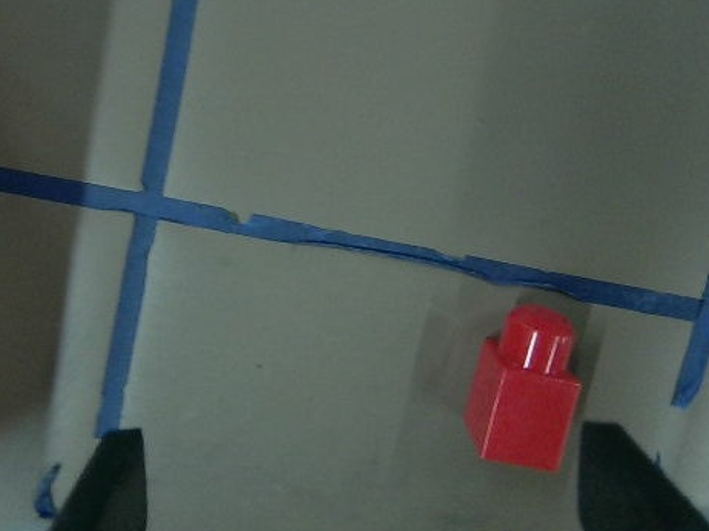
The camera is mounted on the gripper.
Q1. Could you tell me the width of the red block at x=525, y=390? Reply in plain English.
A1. The width across the red block at x=525, y=390 works out to 4.0 cm.

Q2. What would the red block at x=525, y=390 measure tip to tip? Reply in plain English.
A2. Measured end to end, the red block at x=525, y=390 is approximately 6.1 cm.

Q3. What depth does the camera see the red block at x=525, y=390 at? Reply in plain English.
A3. The estimated depth of the red block at x=525, y=390 from the camera is 26.8 cm.

